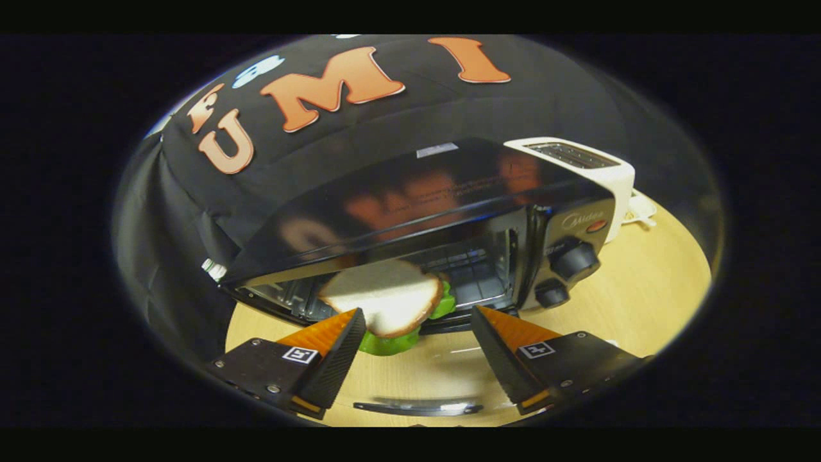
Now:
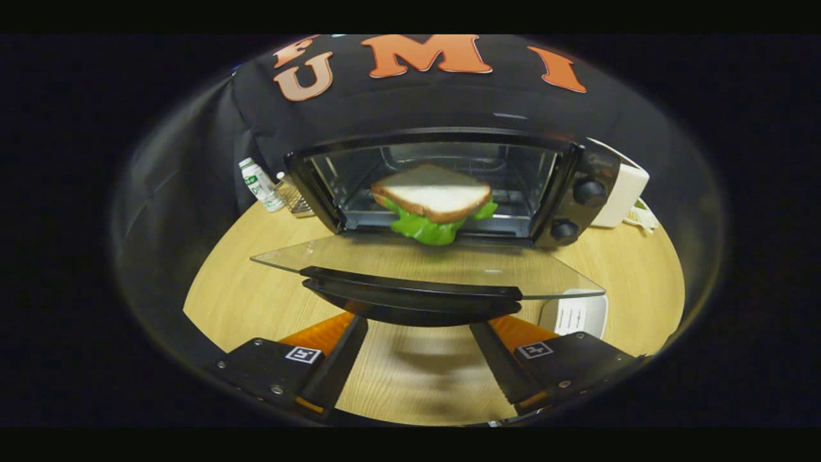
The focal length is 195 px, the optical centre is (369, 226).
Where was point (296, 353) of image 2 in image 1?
on the gripper
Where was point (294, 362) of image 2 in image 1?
on the gripper
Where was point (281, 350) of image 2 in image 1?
on the gripper
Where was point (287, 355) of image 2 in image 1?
on the gripper
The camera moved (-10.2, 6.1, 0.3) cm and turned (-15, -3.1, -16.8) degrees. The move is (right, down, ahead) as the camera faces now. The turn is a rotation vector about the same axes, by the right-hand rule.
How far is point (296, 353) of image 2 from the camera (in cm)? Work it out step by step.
In image 1: it moves with the camera, so can't triangulate
Depth by eye ≈ 7.5 cm
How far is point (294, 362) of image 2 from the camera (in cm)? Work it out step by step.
In image 1: it moves with the camera, so can't triangulate
Depth by eye ≈ 6.7 cm
